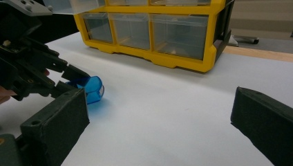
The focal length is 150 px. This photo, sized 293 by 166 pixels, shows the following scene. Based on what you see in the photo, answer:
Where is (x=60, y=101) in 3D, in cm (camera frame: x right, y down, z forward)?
(-4.3, 0.9, 7.4)

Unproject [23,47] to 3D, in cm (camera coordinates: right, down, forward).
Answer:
(-15.7, -4.5, 19.0)

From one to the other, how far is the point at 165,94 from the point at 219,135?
101 mm

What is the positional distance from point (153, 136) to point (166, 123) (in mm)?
26

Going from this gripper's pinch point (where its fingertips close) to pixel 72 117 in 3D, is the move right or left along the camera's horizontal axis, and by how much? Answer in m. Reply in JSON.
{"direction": "left", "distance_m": 0.047}

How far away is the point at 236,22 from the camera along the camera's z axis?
3.357 ft

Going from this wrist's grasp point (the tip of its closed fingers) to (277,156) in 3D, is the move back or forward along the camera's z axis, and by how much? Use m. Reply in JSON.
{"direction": "back", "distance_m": 0.047}

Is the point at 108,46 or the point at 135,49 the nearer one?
the point at 135,49

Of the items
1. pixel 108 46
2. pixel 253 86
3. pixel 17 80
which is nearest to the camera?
pixel 17 80

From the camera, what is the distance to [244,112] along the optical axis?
0.081 m

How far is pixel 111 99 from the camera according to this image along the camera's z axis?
256 millimetres

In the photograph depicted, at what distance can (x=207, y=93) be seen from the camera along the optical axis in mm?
246

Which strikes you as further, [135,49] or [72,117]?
[135,49]

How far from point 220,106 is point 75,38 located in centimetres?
56.7

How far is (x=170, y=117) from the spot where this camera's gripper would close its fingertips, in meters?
0.110

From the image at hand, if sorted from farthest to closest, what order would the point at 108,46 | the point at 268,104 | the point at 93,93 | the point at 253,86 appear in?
the point at 108,46
the point at 253,86
the point at 93,93
the point at 268,104

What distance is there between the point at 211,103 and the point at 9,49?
10.64 inches

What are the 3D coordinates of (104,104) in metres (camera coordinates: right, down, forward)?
(-0.070, 0.035, 0.249)

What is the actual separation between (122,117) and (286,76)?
293 mm

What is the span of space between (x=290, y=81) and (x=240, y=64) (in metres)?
0.083

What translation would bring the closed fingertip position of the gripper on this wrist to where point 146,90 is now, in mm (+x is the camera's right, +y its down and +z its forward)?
(-9, 8, 155)

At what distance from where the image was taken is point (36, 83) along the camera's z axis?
6.82 inches

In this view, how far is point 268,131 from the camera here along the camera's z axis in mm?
68

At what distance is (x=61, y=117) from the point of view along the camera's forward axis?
68 mm

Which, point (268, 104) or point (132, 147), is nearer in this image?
point (268, 104)

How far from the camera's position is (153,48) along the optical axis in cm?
33.6

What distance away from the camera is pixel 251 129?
77 millimetres
